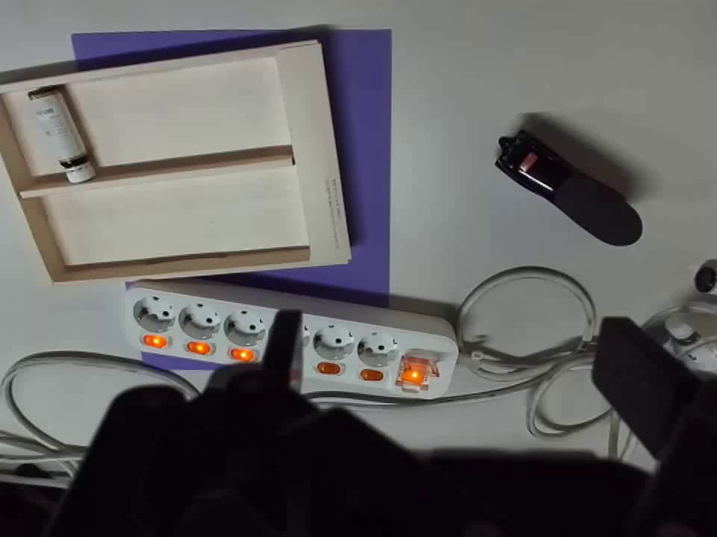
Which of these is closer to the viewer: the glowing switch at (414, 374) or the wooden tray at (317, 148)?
the wooden tray
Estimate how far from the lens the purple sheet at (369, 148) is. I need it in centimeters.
about 46.7 centimeters
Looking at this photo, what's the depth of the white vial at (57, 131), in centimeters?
about 43.8 centimeters
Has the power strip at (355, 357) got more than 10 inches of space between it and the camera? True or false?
true
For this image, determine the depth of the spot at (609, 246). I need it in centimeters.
about 50.3 centimeters
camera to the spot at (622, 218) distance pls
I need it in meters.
about 0.445 meters
